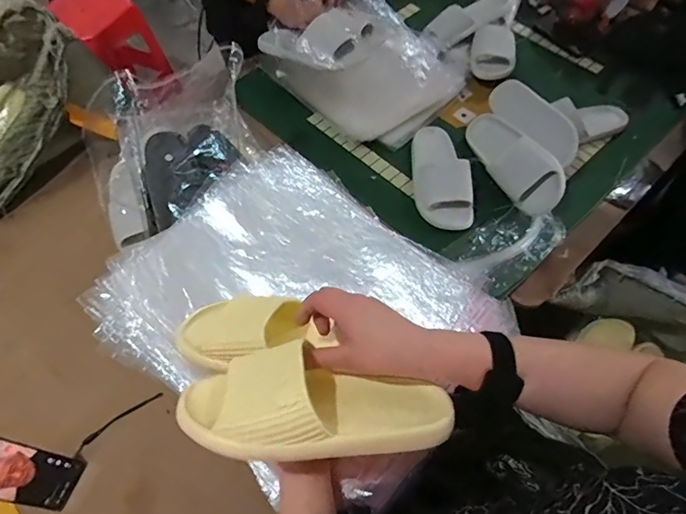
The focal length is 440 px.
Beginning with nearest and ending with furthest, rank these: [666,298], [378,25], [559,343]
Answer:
[559,343] < [666,298] < [378,25]

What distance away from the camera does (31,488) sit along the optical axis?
25.32 inches

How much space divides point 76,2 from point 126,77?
1377 millimetres

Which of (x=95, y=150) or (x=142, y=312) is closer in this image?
(x=142, y=312)

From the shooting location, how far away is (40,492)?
2.136 feet

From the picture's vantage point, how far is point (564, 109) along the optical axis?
1073mm

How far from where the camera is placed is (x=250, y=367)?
0.42 meters

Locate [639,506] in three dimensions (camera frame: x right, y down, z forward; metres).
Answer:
(0.169, 0.143, 0.241)

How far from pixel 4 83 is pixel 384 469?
1.45m

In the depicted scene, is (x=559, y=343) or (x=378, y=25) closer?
(x=559, y=343)

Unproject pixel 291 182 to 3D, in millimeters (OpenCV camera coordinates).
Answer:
(-73, -105, 652)

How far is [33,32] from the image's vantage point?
1170 mm

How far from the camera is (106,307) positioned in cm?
54.8

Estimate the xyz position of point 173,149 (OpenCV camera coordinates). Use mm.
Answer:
(-323, -202, 870)

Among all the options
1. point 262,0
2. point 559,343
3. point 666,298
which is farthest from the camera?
point 262,0

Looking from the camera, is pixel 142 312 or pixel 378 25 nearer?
pixel 142 312

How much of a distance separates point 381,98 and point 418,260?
0.64m

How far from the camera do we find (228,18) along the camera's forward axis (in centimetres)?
116.6

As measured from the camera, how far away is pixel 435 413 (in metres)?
0.40

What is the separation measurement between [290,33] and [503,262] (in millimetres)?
724

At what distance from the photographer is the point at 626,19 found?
1485 millimetres

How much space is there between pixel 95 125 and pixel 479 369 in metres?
1.06

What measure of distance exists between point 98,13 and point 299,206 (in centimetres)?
183.3
